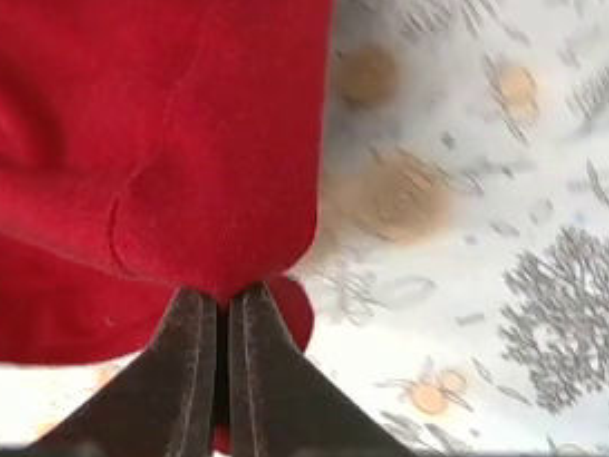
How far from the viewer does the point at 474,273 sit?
0.897ft

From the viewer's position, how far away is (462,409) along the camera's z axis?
0.949ft

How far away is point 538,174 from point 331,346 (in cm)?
9.4

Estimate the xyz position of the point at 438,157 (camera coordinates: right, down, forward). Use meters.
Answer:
(0.040, -0.022, 0.267)

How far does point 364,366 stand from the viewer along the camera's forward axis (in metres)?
0.301

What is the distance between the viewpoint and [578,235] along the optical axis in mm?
256

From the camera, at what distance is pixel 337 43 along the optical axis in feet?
0.889

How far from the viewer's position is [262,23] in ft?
0.777

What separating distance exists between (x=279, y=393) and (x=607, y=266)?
183mm

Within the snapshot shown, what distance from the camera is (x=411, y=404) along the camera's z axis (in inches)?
11.71

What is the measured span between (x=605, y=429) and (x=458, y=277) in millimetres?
61

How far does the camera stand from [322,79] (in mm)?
226

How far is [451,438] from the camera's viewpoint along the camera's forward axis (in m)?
0.294

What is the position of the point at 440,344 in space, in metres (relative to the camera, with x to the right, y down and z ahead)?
(0.043, 0.037, 0.286)

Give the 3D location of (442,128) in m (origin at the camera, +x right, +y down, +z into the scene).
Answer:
(0.041, -0.030, 0.264)

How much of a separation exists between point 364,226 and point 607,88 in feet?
0.280
